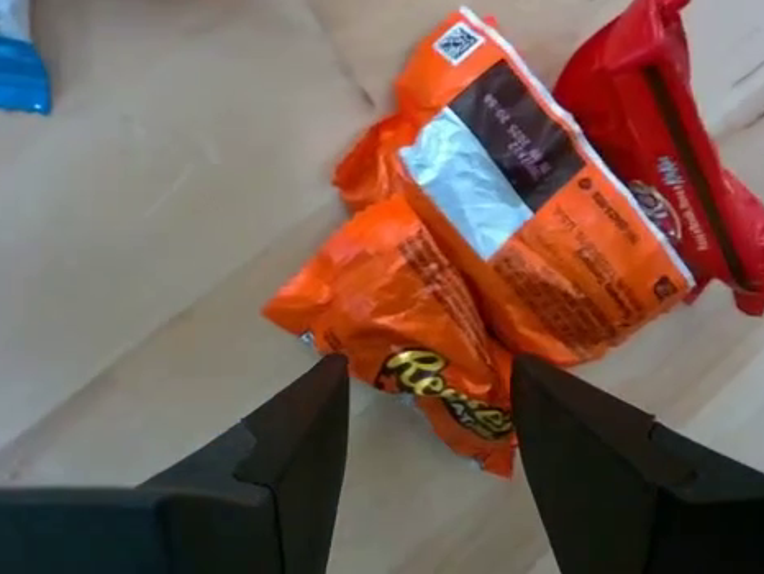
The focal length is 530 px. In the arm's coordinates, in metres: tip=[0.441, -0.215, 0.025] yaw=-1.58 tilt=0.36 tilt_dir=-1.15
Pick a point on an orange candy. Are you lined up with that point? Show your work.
Orange candy: at (446, 414)
Going straight down, the gripper lands at: (432, 376)
Error right in the picture ≈ 0.004 m
Error up in the picture ≈ -0.010 m
Picture right, in the arm's axes = (cos(yaw), sin(yaw)) = (cos(-1.58), sin(-1.58)) = (-0.009, -1.000)
Picture up, in the arm's axes = (-sin(yaw), cos(yaw)) = (1.000, -0.009)
Move = error right × picture right + error up × picture up = 0.004 × (-0.009, -1.000) + (-0.010) × (1.000, -0.009) = (-0.010, -0.004) m
Target = tip + move = (0.441, -0.215) + (-0.010, -0.004) = (0.431, -0.219) m
Distance to move = √((-0.010)² + (-0.004)²) = 0.011 m
Lined up (within 0.02 m)? 0.011 < 0.02, so yes
